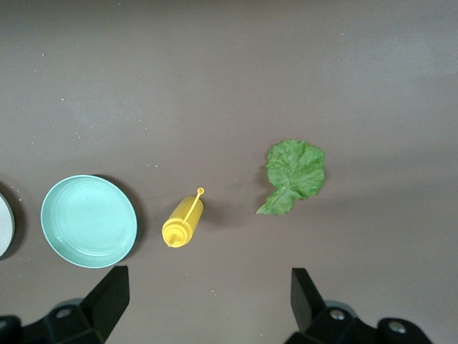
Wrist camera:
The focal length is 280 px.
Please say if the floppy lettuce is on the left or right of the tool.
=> right
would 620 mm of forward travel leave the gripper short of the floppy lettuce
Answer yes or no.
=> no
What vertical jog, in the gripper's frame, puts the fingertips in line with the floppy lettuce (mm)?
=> up: 13 mm
